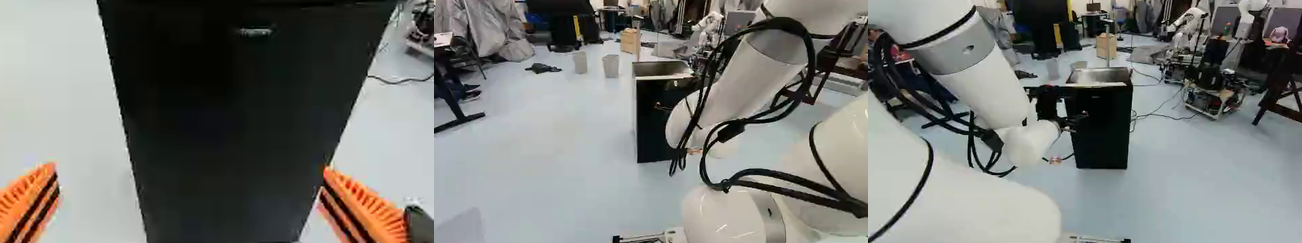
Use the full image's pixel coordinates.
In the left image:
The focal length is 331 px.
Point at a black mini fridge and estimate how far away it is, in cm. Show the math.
Pixel: (242, 101)
Endpoints: (116, 91), (367, 72)
Apparent size = √((367 − 116)² + (91 − 72)²) = 252 px
Physical size ≈ 45.6 cm
Depth = focal length × physical size ÷ apparent size = 331 × 45.6 ÷ 252 = 59.9 cm
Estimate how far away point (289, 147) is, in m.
0.715
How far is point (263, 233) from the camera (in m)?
0.946
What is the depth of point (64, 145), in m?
1.292
